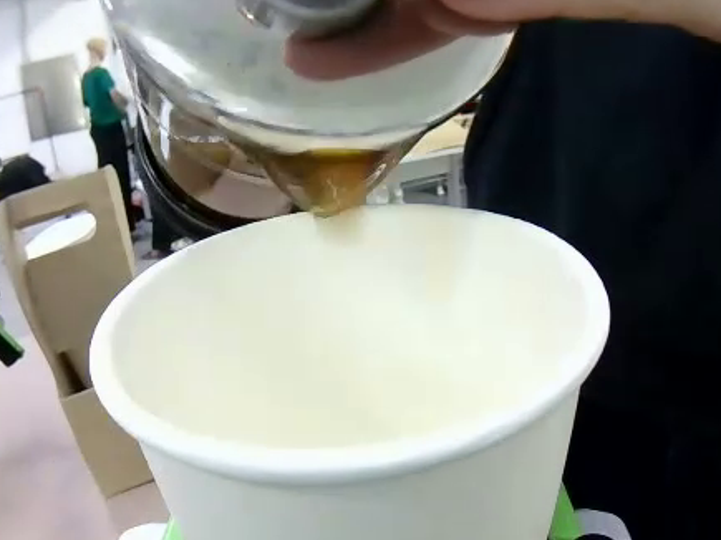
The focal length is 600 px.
which is nearer, pixel (372, 469) or pixel (30, 386)
pixel (372, 469)
Depth reading at pixel (93, 98)? Answer in mm.
4308
Need depth of pixel (416, 459) from the camera. Answer in mm.
63
how far away is pixel (53, 356) from the camera in this shot
Answer in mm.
442
